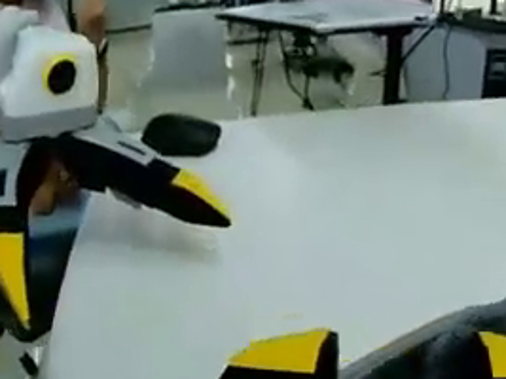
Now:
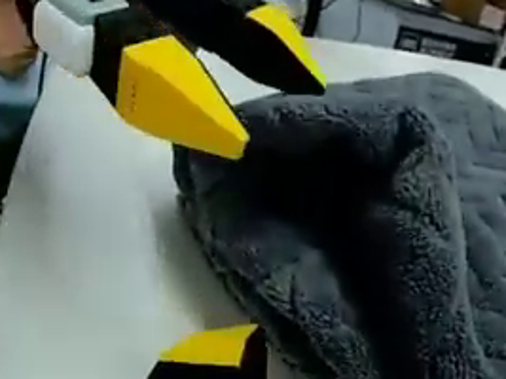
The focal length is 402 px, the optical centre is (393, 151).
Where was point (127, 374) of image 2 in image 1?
out of view
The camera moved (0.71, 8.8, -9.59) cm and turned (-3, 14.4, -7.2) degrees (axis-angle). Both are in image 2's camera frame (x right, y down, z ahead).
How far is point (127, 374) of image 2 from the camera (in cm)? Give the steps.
Same point in image 1: out of view, so can't triangulate
Estimated depth ≈ 10.3 cm
